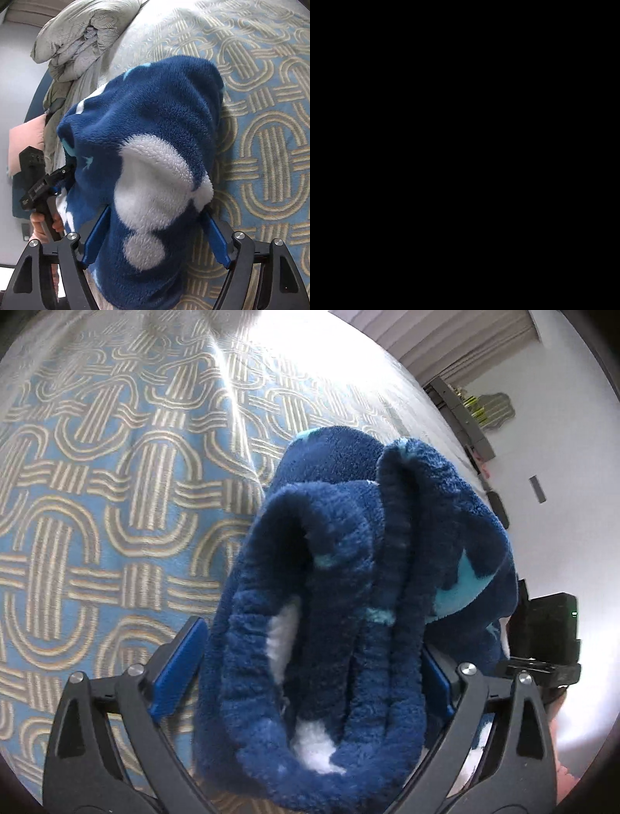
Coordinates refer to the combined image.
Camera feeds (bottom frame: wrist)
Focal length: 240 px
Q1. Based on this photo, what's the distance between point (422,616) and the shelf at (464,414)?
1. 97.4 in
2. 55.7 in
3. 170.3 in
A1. 1

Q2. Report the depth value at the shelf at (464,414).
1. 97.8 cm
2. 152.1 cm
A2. 2

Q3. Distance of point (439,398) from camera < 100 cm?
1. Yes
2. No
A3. 2

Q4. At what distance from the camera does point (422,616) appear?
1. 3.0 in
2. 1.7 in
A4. 1

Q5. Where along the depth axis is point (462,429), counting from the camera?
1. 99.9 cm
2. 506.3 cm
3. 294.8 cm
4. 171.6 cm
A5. 4

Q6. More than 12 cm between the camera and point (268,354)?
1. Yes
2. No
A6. 1

